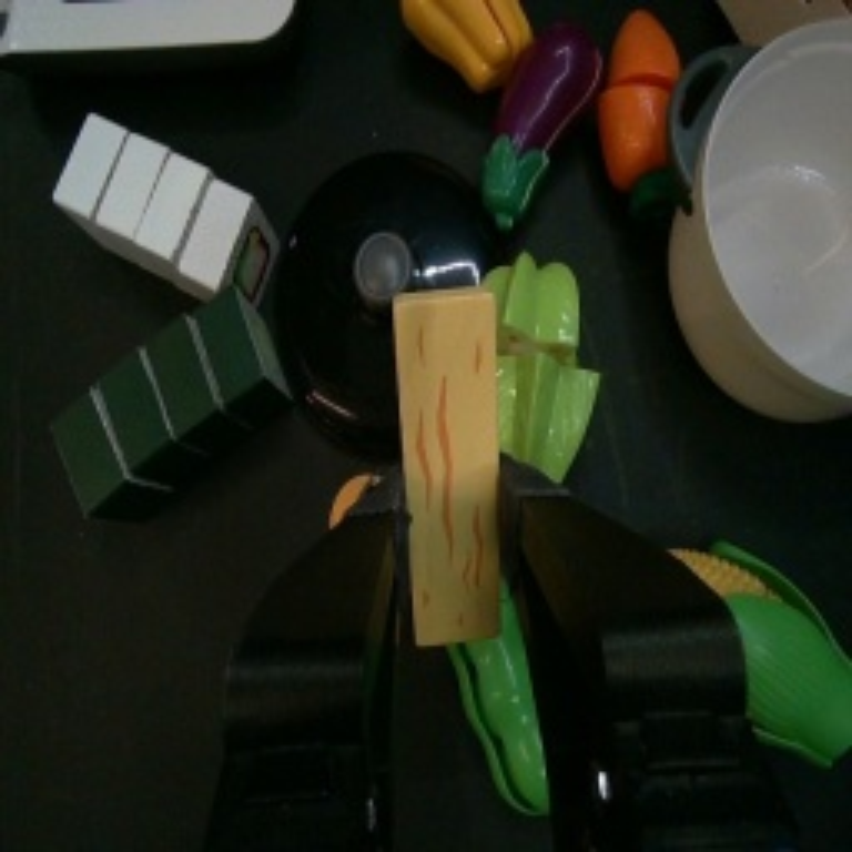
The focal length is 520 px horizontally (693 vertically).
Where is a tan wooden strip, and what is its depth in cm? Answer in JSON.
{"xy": [444, 457], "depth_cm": 12.4}
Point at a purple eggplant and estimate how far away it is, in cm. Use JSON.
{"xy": [544, 91], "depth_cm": 23.0}
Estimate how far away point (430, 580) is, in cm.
12.9
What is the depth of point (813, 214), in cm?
23.8
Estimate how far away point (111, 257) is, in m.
0.270
